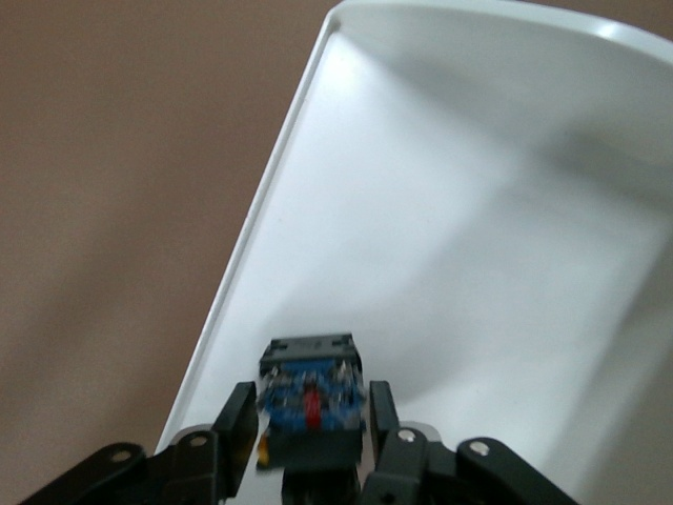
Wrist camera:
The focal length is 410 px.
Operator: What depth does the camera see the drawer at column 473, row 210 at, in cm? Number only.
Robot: 20.2
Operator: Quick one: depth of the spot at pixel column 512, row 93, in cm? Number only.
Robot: 18.0
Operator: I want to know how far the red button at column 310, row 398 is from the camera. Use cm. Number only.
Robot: 14.0
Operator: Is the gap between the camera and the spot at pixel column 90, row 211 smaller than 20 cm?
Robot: No
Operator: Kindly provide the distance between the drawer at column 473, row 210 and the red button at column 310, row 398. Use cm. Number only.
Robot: 12.2
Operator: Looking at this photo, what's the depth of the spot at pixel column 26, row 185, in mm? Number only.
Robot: 311
